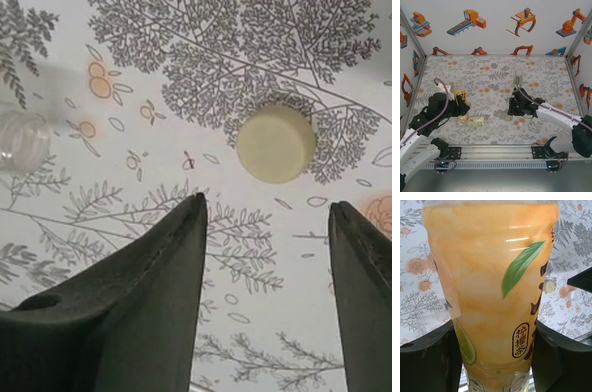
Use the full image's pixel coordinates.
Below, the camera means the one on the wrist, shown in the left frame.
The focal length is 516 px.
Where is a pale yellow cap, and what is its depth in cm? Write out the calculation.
Location: (276, 144)
Opposite edges: (241, 125), (311, 160)
Size in the image = √((311 - 241)² + (160 - 125)²) = 78 px
Physical size ≈ 3.1 cm
Distance from the camera = focal length × physical size / size in the image = 516 × 3.1 / 78 = 20.5 cm
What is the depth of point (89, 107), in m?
0.236
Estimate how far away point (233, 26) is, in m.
0.198
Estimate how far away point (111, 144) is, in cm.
24.0
